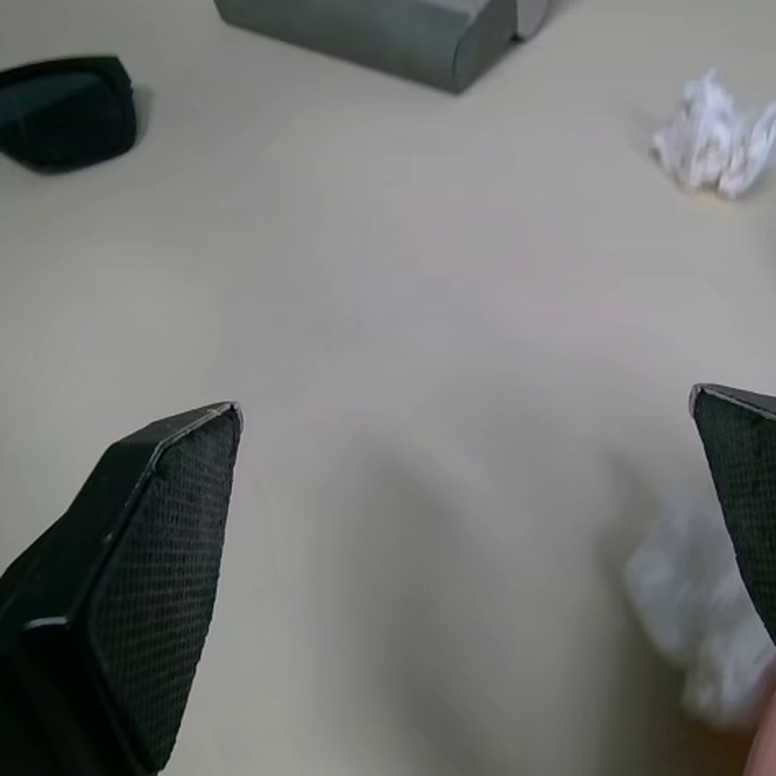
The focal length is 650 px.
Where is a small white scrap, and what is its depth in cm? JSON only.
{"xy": [715, 145], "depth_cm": 24.2}
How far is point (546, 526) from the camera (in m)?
0.165
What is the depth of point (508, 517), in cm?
16.7
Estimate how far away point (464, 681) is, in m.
0.143
